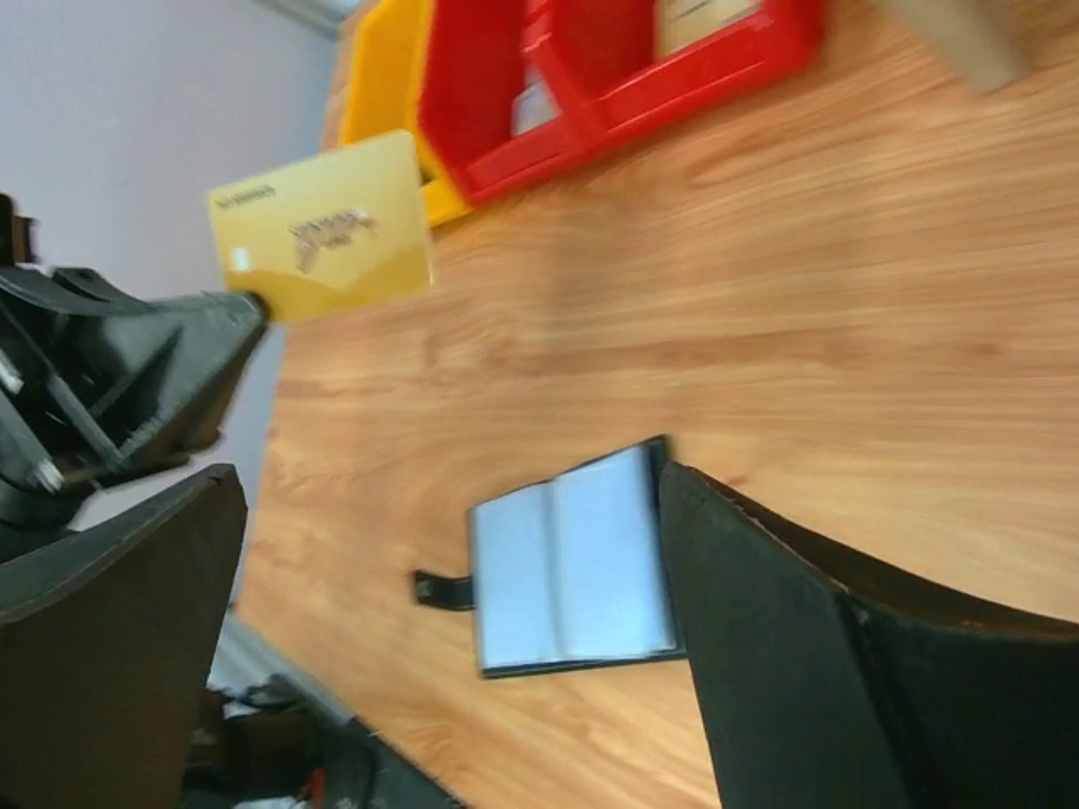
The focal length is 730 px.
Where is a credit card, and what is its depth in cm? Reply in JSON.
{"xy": [321, 223], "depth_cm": 25.0}
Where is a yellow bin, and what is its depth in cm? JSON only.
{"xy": [390, 46], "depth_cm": 58.0}
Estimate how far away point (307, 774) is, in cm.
54.4
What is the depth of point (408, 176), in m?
0.24
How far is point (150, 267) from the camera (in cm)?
79.0
